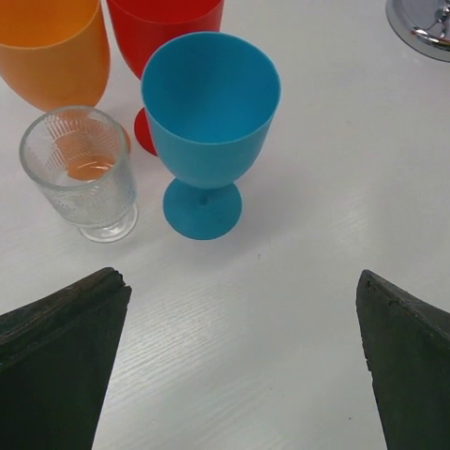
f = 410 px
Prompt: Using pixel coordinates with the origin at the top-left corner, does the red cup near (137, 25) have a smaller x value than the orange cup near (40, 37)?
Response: no

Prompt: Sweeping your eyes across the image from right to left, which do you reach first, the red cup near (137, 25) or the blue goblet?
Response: the blue goblet

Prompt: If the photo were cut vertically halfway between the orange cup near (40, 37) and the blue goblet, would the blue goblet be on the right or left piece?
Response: right

